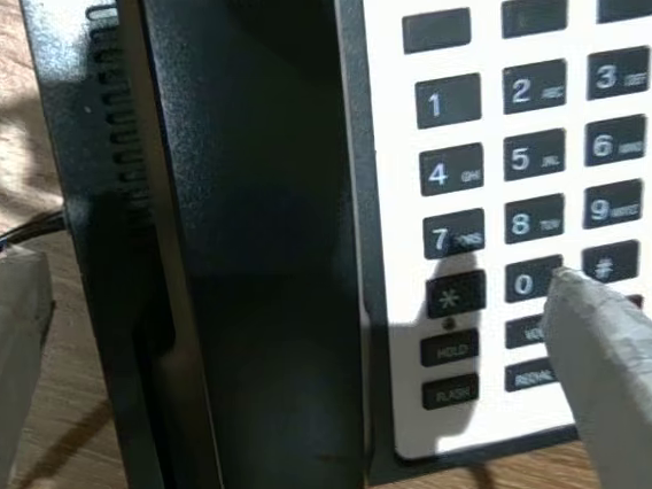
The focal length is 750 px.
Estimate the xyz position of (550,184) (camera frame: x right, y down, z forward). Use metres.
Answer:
(0.053, -0.014, 0.188)

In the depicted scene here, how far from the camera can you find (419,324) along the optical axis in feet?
0.62

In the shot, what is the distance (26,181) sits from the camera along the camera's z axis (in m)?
0.20

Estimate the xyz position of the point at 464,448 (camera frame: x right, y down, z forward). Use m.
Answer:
(0.037, 0.055, 0.203)

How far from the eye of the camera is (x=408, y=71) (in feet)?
0.56

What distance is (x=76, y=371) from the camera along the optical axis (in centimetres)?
19.9

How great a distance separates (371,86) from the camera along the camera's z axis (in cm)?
17.1

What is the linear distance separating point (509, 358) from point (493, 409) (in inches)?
0.58

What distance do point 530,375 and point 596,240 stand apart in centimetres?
3.8

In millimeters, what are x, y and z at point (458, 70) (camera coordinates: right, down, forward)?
(29, -38, 175)

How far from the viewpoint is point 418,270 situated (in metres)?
0.18

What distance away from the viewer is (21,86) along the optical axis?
19.2 centimetres

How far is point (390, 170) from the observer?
0.581 feet

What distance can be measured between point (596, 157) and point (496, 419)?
7.1 cm

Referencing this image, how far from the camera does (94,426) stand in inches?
8.07

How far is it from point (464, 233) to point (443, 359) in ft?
0.11
